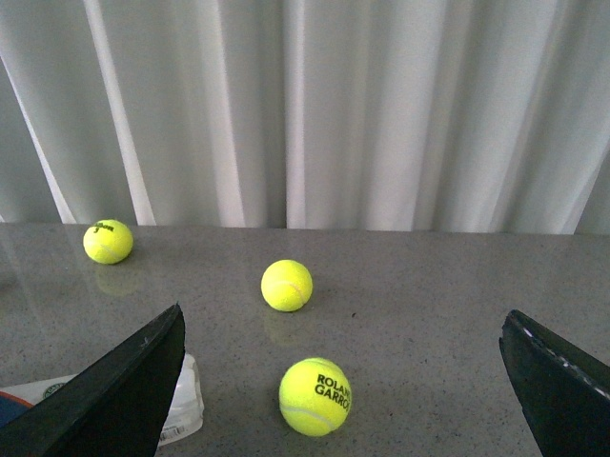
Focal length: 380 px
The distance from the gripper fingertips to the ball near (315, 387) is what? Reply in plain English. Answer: I'd put it at 26.2cm.
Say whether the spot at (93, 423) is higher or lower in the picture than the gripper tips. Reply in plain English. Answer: The spot at (93, 423) is lower in the picture.
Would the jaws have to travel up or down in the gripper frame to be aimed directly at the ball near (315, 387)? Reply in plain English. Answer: Move the gripper down.
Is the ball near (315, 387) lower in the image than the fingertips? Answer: Yes.
